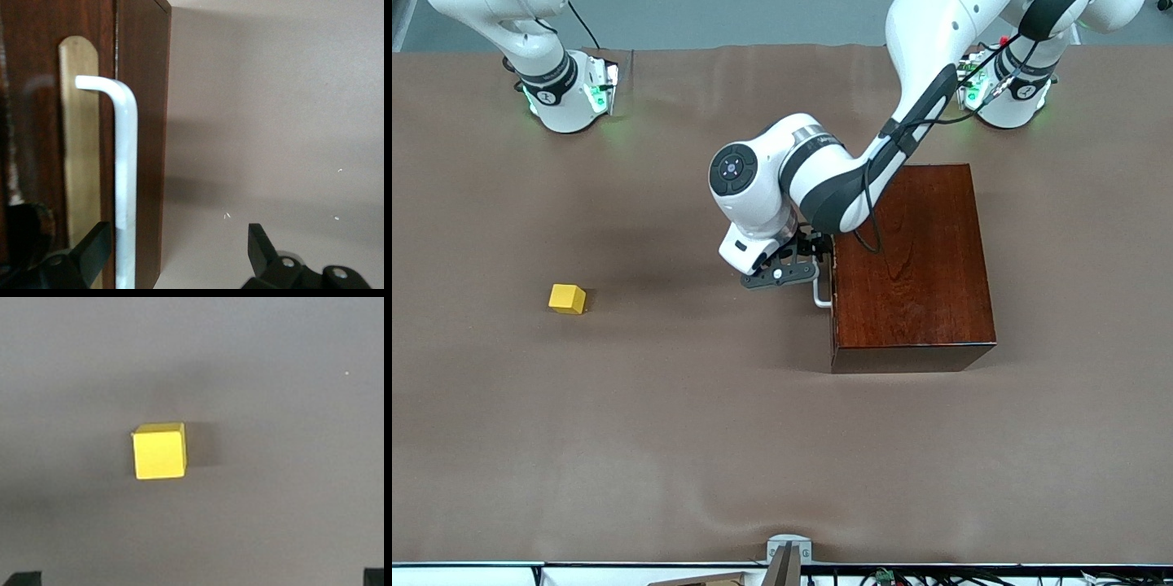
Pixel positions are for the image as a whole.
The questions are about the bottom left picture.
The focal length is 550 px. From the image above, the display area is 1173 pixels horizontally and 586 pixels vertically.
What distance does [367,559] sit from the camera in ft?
2.069

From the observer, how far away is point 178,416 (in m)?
0.610

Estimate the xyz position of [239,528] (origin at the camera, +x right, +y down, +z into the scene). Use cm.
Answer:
(5.6, 9.9, 63.7)

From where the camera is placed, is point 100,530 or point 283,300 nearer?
point 283,300

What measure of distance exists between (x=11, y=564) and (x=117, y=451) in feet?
0.623

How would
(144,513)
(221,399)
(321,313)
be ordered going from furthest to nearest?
(144,513) > (221,399) > (321,313)

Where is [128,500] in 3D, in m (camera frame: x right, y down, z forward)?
(-0.071, 0.066, 0.642)

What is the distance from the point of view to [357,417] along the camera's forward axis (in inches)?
23.17

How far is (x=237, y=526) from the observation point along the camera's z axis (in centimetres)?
63.6

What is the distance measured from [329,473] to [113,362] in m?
0.271

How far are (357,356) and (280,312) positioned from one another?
0.319ft

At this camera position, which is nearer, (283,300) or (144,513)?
(283,300)

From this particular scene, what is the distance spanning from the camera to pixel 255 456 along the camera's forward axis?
61.3 centimetres

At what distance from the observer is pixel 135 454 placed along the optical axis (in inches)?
22.66

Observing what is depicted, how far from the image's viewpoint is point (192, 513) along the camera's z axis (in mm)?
638

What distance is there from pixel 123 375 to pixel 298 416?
19.9 cm

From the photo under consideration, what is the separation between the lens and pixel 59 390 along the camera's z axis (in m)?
0.616

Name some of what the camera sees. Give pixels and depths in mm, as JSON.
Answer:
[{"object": "small yellow block", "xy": [159, 452], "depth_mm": 571}]
